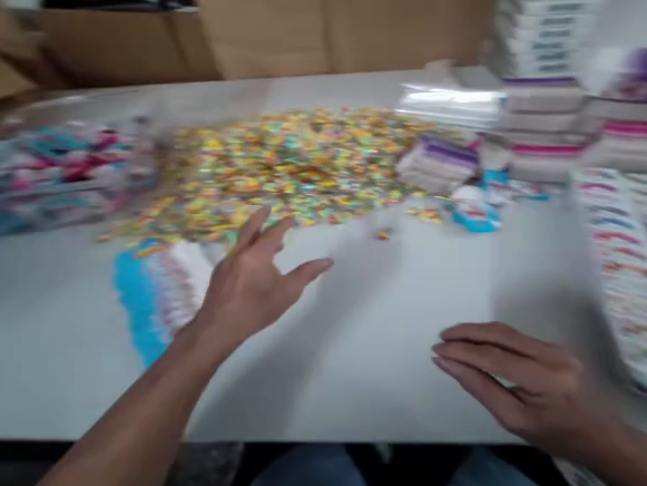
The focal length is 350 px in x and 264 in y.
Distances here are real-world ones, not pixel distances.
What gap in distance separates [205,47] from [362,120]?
2.894ft

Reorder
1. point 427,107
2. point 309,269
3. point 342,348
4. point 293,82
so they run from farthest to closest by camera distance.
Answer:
point 293,82 → point 427,107 → point 342,348 → point 309,269

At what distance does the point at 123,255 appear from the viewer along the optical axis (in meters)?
0.539

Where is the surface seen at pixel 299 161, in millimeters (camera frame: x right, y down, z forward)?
(-38, -171, 546)

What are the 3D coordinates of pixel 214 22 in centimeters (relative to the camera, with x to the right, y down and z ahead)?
(-34.3, -90.4, 96.4)

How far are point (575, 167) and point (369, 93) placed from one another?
0.529 meters

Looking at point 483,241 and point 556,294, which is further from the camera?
point 483,241

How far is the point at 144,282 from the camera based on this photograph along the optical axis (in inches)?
19.77

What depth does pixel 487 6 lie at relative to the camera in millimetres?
833

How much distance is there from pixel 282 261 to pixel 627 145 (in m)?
0.562

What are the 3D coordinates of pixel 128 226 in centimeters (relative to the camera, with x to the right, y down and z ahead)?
(-32.8, -3.9, 60.8)

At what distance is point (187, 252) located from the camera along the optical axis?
534 mm

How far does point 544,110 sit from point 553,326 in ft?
1.459

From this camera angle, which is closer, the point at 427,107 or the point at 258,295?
the point at 258,295

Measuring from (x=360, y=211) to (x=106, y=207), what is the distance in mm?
446

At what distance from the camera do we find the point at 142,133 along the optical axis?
71.6cm

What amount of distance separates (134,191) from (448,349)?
601 mm

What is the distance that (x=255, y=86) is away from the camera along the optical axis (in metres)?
0.813

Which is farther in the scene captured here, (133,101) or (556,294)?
(133,101)

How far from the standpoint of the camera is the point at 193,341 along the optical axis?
1.015 ft

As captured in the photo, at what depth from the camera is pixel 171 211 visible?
60.2 centimetres

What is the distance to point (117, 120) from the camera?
0.728 metres

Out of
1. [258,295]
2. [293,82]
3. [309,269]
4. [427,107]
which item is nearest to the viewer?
[258,295]
